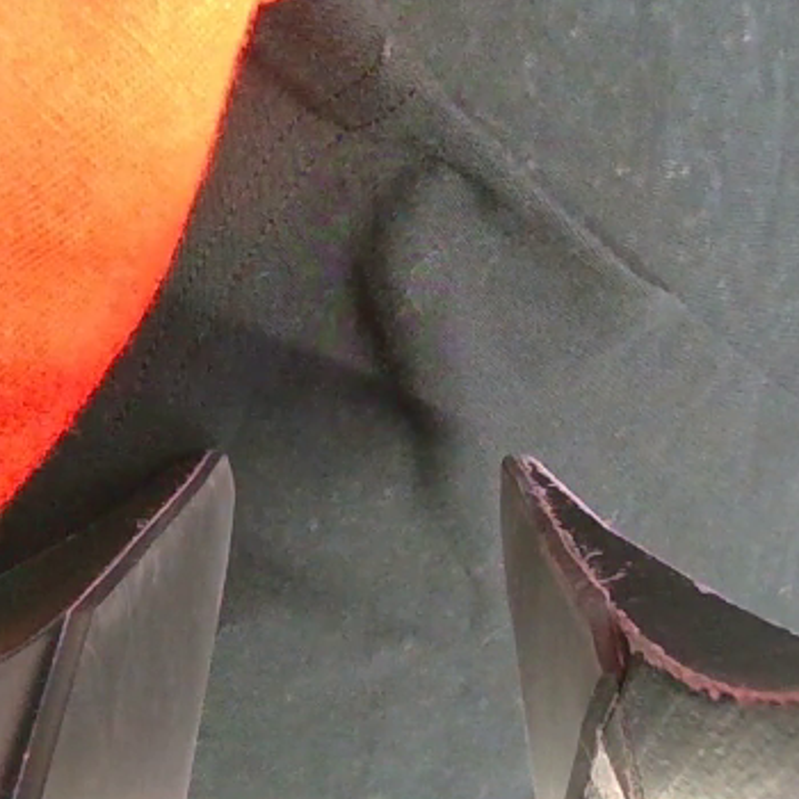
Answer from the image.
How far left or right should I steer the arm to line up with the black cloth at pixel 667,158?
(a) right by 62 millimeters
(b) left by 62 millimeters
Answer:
a
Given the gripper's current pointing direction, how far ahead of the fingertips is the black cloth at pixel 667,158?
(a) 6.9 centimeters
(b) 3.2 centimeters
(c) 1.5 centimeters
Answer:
a
